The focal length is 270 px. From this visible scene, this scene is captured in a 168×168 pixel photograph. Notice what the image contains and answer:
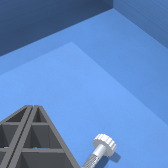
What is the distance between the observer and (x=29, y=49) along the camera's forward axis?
179 millimetres

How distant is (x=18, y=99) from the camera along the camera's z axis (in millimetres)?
152

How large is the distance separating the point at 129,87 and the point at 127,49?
3.7 centimetres

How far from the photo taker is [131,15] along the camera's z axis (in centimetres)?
22.4

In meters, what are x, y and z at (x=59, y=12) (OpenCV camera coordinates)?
(-0.019, -0.057, 0.212)

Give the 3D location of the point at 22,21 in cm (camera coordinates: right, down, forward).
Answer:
(-4.3, -4.4, 18.8)

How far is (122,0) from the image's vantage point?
225mm

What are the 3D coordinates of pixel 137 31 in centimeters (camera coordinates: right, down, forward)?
(4.3, -4.2, 22.0)

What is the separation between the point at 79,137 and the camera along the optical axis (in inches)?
5.71

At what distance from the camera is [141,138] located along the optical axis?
0.503 ft

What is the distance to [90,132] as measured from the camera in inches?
5.85

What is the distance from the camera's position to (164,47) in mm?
214

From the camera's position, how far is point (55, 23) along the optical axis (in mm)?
203
